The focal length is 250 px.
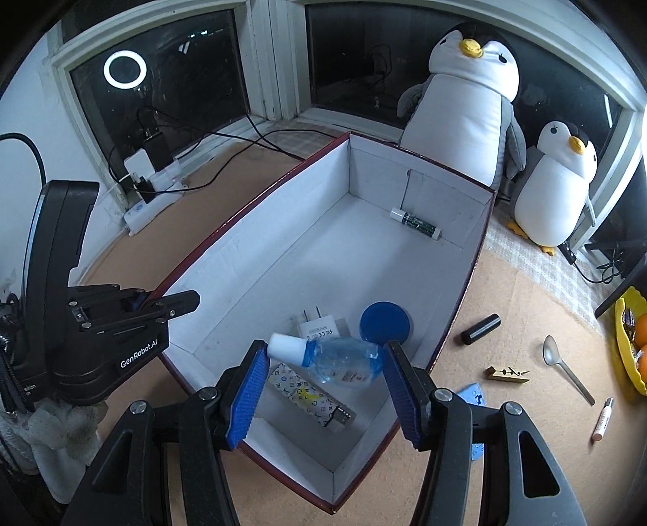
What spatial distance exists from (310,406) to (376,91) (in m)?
0.568

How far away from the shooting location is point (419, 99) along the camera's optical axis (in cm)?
29.9

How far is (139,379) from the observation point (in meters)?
0.216

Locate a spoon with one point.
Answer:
[566,368]

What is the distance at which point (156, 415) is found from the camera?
0.208 ft

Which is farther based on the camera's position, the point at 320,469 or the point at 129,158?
the point at 129,158

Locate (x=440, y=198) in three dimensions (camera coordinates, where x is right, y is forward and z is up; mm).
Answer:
(141, 268, 101)

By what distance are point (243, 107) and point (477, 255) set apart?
617 millimetres

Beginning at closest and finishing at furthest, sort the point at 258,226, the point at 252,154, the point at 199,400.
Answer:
the point at 199,400 < the point at 258,226 < the point at 252,154

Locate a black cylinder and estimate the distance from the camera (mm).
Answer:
(481, 329), 228 mm

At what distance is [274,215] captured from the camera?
246 millimetres

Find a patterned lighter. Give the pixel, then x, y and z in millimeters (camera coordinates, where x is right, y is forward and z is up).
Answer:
(311, 398), at (-11, 204, -104)

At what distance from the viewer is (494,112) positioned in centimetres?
21.6

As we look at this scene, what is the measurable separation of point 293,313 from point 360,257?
0.340 feet

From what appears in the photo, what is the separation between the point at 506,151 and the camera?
10.36 inches

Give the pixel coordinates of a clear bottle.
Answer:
[344, 362]

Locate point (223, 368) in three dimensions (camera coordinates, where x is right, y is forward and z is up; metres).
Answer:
(-0.104, 0.228, -0.089)

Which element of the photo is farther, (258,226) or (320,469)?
(258,226)

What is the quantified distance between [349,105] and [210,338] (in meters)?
0.556

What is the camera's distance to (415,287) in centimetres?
27.2

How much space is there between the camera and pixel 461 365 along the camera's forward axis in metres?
0.223

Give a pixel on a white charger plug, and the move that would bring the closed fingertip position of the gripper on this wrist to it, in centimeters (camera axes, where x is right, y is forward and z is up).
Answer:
(320, 327), offset (-0.5, 9.7, -0.6)

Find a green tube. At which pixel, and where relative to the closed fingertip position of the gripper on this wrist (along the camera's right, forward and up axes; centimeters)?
[417, 223], offset (12.0, 17.6, 11.2)
